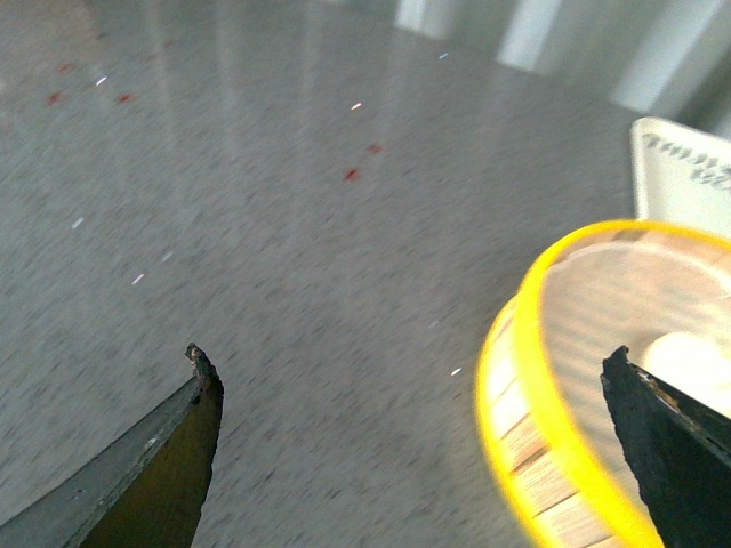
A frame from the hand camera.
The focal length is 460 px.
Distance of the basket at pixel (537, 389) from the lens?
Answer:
Its depth is about 198 millimetres.
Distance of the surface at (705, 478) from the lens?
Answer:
Its depth is about 71 millimetres.
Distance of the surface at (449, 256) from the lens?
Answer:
Its depth is about 367 millimetres.
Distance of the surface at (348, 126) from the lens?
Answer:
Its depth is about 478 millimetres.
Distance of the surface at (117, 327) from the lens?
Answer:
Its depth is about 271 millimetres.
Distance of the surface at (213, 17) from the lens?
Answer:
Its depth is about 607 millimetres.
